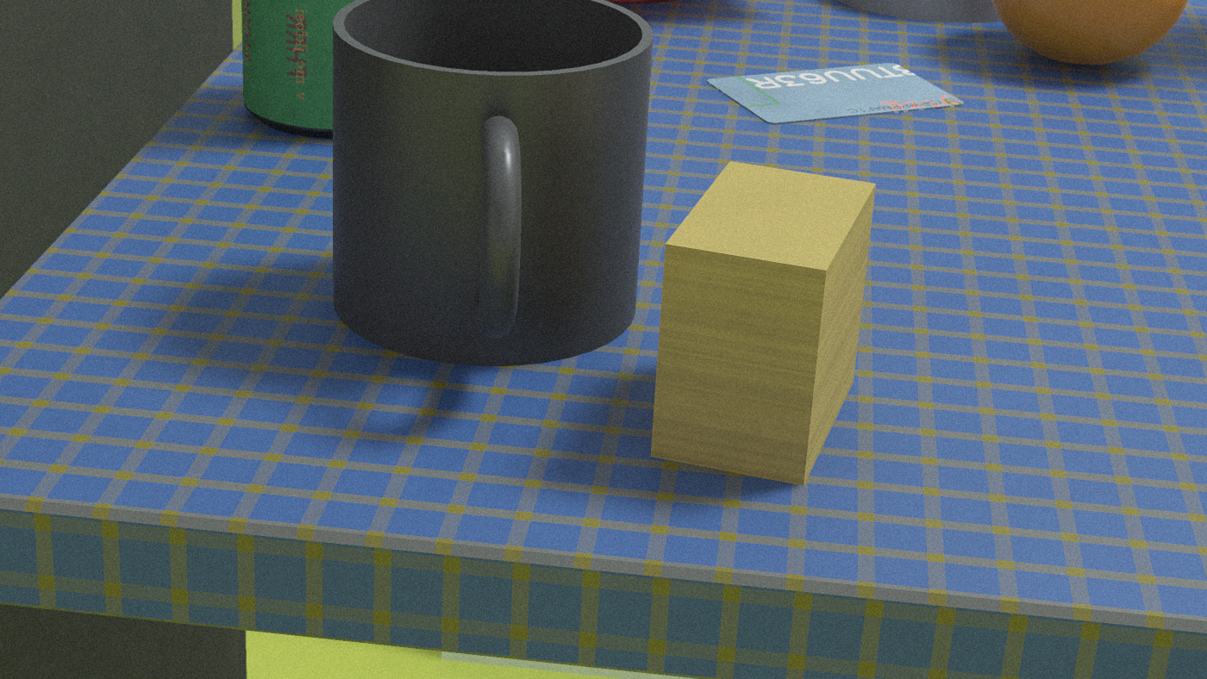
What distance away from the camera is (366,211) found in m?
0.57

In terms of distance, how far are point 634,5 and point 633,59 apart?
35.5 centimetres

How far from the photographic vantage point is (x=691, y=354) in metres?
0.52

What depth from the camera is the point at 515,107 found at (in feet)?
1.80

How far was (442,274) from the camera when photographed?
1.863 ft

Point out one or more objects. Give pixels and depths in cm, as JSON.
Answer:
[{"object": "card", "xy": [833, 93], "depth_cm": 81.3}]

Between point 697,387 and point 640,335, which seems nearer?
point 697,387

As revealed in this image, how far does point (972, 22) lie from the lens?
3.006 feet

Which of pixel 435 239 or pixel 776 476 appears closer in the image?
pixel 776 476

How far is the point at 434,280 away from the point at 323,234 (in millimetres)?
100

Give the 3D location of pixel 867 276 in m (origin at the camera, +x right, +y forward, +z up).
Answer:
(0.082, 0.651, 0.020)

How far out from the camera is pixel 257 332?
590 mm

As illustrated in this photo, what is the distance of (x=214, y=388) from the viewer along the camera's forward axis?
0.56 meters

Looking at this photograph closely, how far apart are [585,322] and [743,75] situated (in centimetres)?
27.2

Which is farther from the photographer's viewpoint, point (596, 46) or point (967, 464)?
point (596, 46)

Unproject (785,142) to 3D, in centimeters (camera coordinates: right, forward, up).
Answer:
(6.6, 76.0, 7.1)

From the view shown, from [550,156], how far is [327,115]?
0.639ft

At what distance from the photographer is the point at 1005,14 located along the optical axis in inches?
33.65
